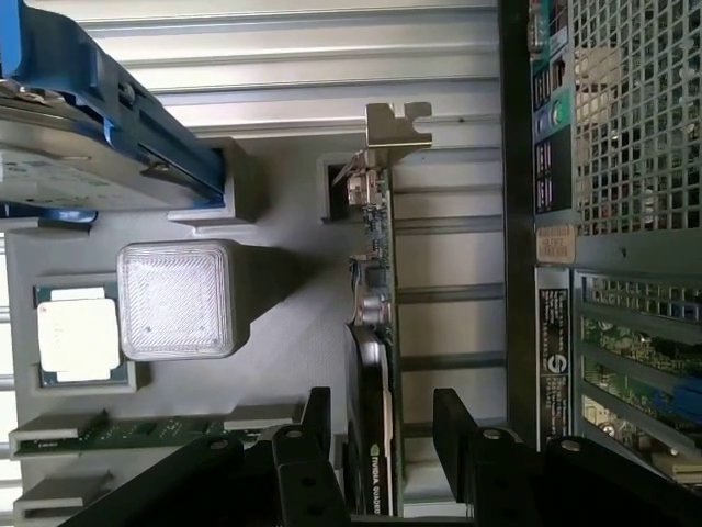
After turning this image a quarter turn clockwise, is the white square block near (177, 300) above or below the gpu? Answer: above
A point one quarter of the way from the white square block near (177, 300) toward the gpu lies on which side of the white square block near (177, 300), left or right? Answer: right
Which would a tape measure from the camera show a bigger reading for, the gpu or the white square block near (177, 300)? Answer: the gpu
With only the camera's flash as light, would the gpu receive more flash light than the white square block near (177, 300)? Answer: no
